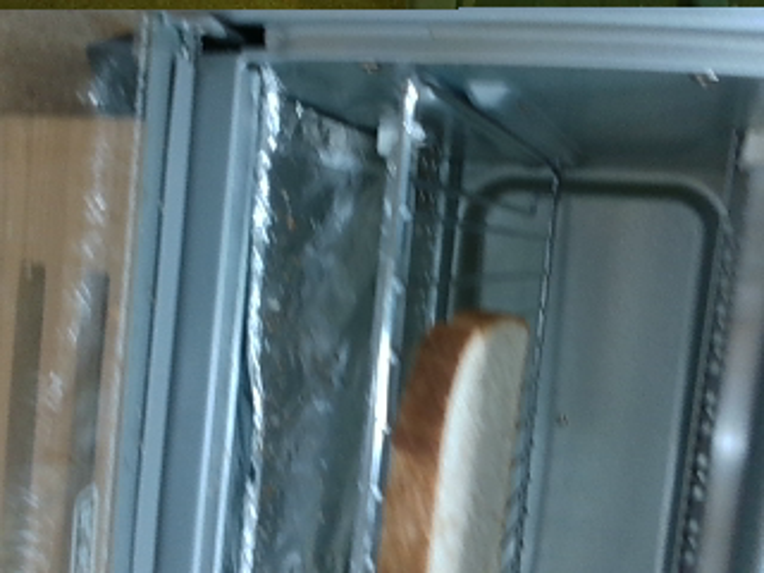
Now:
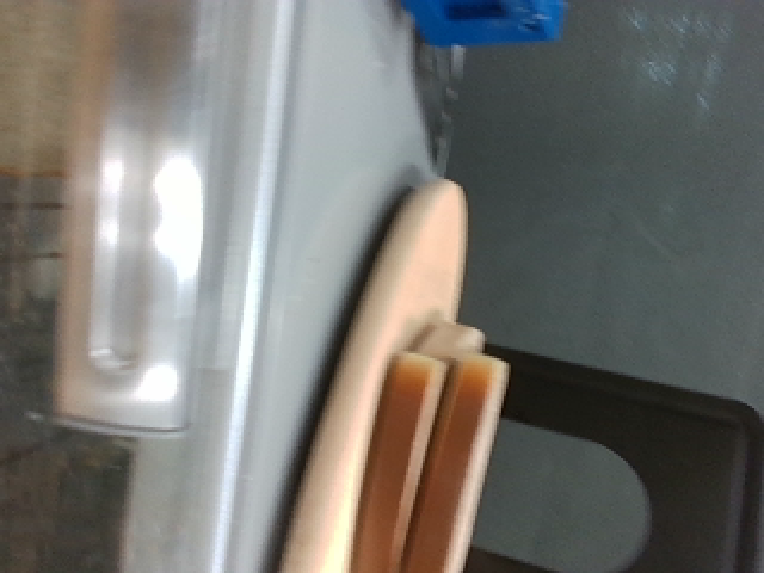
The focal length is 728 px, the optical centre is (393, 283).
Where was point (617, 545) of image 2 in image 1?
out of view
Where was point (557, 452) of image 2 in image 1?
out of view
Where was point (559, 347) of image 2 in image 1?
out of view
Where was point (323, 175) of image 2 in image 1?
out of view
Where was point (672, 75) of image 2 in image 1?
out of view
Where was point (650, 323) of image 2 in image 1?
out of view
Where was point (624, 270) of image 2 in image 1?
out of view
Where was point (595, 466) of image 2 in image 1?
out of view
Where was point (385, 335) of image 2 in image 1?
out of view
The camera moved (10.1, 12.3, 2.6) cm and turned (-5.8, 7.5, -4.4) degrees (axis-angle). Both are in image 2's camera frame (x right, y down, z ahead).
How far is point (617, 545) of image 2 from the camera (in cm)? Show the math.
Match in image 1: out of view, so can't triangulate
Estimated depth ≈ 48.1 cm
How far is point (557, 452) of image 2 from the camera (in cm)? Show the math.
Match in image 1: out of view, so can't triangulate
Estimated depth ≈ 48.9 cm
